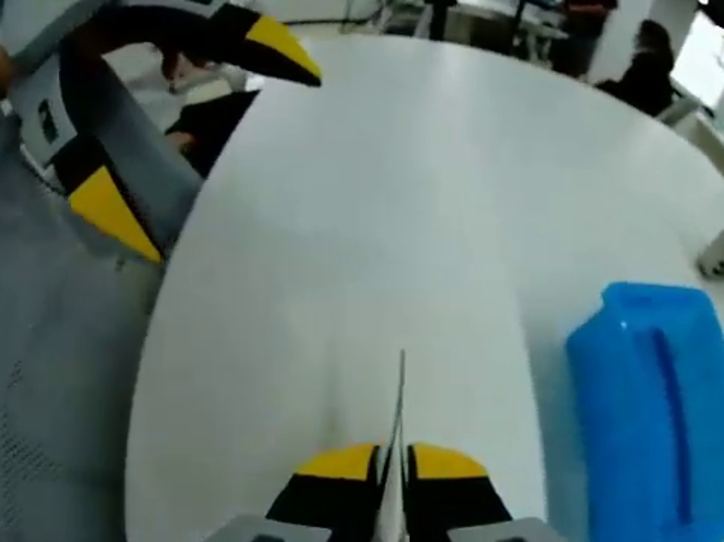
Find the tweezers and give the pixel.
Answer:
[396, 417]

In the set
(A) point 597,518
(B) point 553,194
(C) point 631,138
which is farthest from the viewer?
(C) point 631,138

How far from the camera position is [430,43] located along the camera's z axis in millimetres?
467

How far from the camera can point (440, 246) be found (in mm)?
196

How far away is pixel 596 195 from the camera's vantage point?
244 mm

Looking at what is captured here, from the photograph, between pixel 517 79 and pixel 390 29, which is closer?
pixel 517 79

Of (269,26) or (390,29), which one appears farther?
(390,29)

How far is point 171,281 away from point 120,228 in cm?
8.6

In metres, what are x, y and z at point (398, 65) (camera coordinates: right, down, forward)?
(0.044, -0.288, 0.376)

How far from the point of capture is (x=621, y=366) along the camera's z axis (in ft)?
0.34

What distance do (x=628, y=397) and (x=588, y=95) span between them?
1.983 ft

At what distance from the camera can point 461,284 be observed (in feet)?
0.59

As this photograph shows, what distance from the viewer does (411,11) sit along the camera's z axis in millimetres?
1378

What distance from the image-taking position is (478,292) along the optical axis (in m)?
0.18

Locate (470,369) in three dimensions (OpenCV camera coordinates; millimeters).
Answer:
(56, 51, 152)

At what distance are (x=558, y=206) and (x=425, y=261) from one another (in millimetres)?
142

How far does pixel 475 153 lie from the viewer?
258mm

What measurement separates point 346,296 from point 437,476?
0.11 m
